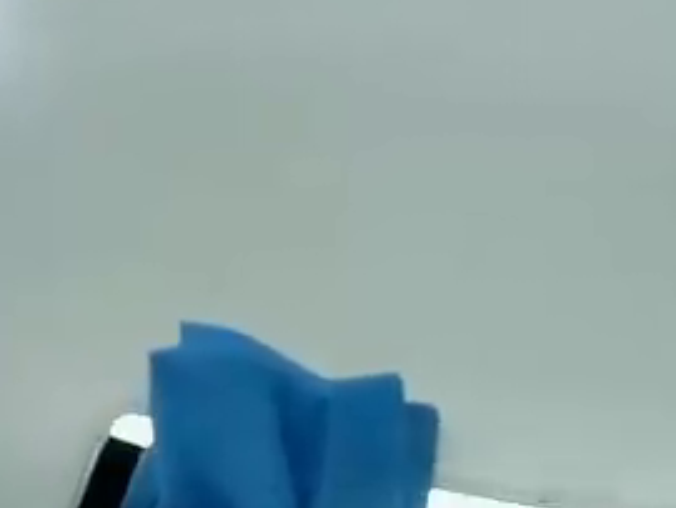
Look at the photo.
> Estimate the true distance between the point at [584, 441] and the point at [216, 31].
about 0.257 m
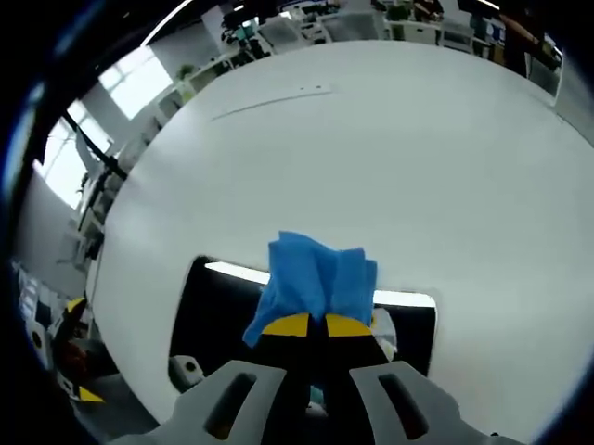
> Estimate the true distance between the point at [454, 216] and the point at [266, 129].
about 0.270 m
